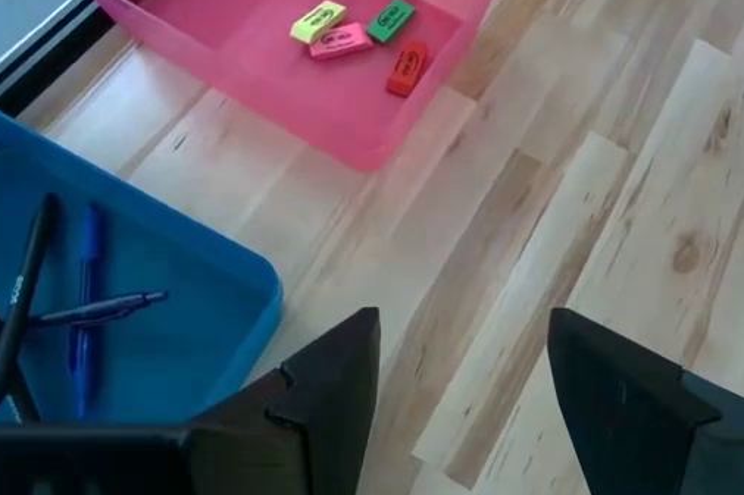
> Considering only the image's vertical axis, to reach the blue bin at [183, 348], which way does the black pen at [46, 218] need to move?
down
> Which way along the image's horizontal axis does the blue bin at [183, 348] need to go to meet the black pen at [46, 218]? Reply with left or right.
left
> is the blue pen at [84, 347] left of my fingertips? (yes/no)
yes
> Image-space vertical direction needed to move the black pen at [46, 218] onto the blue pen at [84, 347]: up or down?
down
